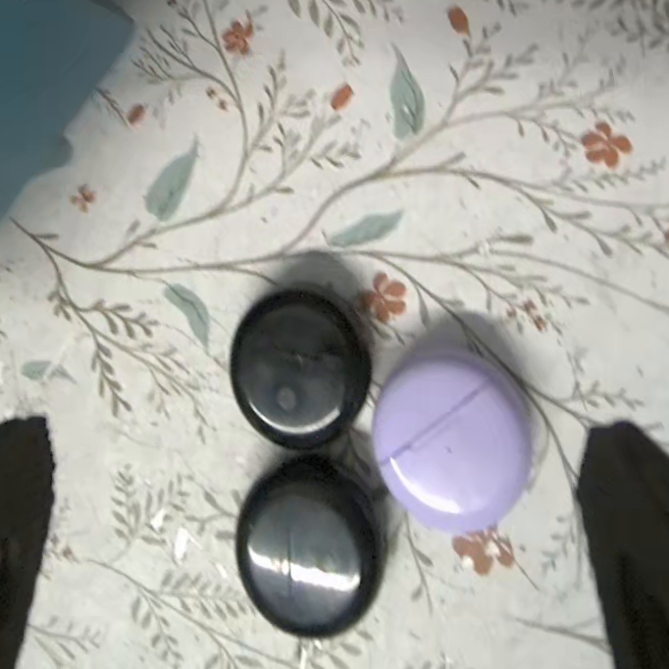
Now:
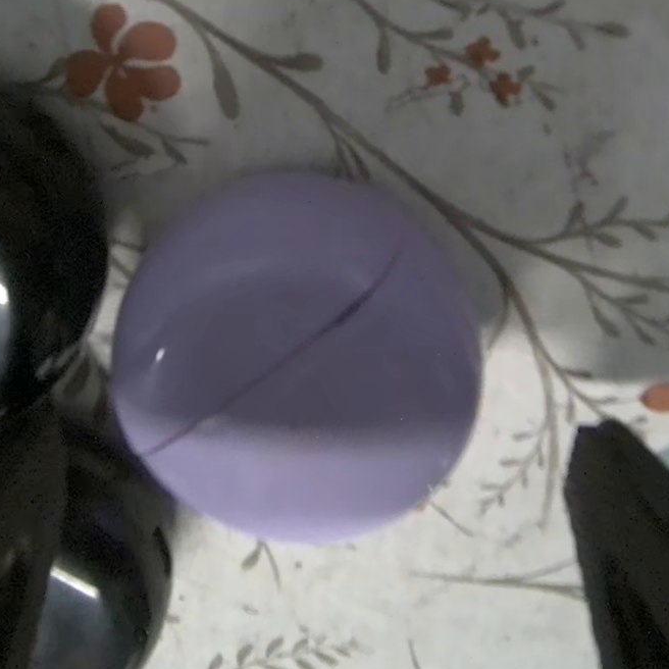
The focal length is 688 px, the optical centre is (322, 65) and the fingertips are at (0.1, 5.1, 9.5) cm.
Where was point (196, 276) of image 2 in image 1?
[407, 386]
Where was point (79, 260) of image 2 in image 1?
[362, 376]
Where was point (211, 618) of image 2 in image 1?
[391, 640]
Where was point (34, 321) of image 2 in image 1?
[348, 393]
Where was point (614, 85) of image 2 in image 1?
[586, 325]
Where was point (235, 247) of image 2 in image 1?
[429, 367]
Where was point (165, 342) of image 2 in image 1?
[394, 414]
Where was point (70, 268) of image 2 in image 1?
[360, 378]
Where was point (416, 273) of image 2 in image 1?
[500, 386]
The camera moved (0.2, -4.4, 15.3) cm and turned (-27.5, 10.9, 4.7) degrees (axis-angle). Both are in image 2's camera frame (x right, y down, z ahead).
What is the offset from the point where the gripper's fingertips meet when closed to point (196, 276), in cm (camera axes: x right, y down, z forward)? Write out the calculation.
Match in image 1: (407, 386)
Lens distortion: small, but non-square pixels can throw off triangulation
Estimated depth ≈ 8.2 cm
Right of the camera = (x − centre x) × depth / focal length = (196 − 322) × 8.2 / 688 = -1.5 cm
Down from the camera = (y − centre y) × depth / focal length = (276 − 65) × 8.2 / 688 = 2.5 cm
From the fingertips = (right, down, depth) − fingertips = (-1.5, 2.5, 8.2) − (0.1, 5.1, 9.5) = (-1.6, -2.6, -1.3) cm
Between the fingers? no
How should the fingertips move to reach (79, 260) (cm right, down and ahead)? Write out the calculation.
Match in image 1: (362, 376)
Lens distortion: small, but non-square pixels can throw off triangulation
Estimated depth ≈ 8.8 cm
Right of the camera ≈ -3.1 cm
Down from the camera ≈ 2.3 cm
From the fingertips = (right, down, depth) − fingertips = (-3.1, 2.3, 8.8) − (0.1, 5.1, 9.5) = (-3.2, -2.8, -0.7) cm
Between the fingers? no
